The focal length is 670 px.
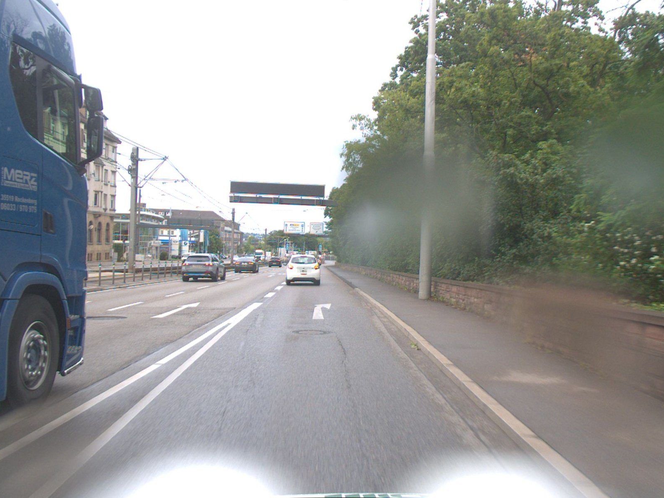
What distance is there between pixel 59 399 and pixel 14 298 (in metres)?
1.21

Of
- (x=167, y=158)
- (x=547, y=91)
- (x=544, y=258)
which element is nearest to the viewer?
(x=544, y=258)

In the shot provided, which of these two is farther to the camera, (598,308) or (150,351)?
(150,351)

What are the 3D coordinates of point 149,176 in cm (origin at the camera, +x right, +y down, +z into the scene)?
(-1182, -450, 4357)

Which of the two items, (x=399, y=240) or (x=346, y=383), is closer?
(x=346, y=383)

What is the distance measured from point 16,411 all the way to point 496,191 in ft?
47.5

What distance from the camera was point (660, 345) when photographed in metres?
6.85

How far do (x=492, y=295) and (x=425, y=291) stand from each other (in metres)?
6.43

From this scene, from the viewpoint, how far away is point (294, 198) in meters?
54.2

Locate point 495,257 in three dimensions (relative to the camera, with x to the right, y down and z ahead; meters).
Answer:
(5.24, 0.26, 21.35)

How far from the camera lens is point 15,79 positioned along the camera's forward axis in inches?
257

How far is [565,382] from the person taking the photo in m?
7.38

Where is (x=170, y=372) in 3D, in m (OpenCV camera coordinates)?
(-1.96, 1.43, 8.18)

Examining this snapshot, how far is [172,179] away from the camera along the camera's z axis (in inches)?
1761

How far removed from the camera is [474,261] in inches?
783

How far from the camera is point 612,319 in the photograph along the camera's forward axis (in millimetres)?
8002

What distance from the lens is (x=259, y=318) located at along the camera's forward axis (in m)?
14.3

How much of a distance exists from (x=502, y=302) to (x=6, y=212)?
10.5 m

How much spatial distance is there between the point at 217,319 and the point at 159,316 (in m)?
1.45

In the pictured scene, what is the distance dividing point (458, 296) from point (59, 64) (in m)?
13.5

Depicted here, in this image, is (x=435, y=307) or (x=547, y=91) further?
(x=547, y=91)

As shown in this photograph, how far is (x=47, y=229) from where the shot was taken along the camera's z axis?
6294 millimetres

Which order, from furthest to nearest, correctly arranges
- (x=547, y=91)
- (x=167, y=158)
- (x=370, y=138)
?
(x=167, y=158), (x=370, y=138), (x=547, y=91)
